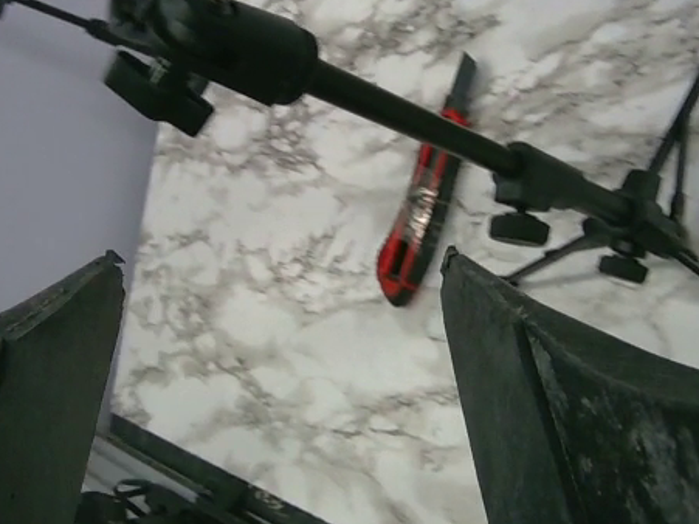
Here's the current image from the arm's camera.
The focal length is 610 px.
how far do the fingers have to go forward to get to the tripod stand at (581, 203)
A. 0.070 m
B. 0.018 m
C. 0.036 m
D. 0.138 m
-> A. 0.070 m
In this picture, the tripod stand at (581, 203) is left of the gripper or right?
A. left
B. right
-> B. right
